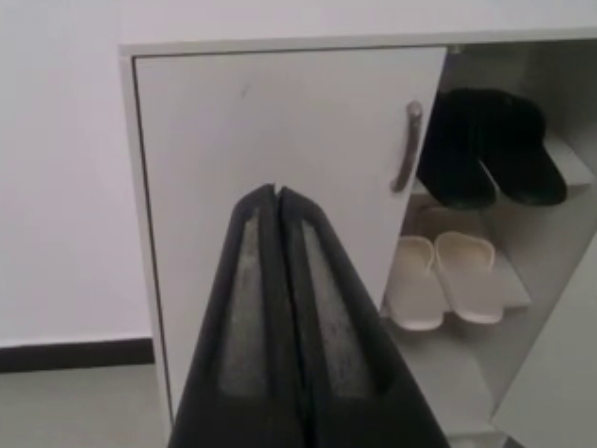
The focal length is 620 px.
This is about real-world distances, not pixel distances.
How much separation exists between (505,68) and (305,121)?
0.45 m

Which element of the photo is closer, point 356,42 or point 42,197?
point 356,42

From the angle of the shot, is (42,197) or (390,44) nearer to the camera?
(390,44)

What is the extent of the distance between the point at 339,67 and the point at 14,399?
874 mm

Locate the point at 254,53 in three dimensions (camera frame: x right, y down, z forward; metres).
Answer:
(-0.034, -0.124, 0.452)

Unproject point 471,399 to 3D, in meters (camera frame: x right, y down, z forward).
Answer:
(0.263, 0.272, 0.987)

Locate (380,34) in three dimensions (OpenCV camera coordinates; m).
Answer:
(0.058, -0.138, 0.464)

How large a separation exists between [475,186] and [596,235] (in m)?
0.14

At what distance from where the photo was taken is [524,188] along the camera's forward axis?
68.1 cm

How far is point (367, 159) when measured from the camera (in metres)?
0.55

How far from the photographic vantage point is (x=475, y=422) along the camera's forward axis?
0.96 metres

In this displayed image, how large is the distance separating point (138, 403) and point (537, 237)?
690 mm

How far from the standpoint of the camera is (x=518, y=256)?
88.5 centimetres

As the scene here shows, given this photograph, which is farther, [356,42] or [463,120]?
[463,120]

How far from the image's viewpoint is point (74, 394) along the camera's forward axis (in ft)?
3.44

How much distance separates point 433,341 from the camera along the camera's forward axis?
1.05 m

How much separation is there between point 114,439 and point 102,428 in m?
0.03

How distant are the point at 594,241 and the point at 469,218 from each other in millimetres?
275

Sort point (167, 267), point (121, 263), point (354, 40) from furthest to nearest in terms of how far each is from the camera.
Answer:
point (121, 263) > point (167, 267) > point (354, 40)

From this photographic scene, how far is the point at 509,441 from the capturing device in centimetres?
110.0

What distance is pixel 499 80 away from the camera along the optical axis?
860 mm

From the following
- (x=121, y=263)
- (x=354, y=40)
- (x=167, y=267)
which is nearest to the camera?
(x=354, y=40)

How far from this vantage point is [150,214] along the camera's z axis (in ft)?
1.72
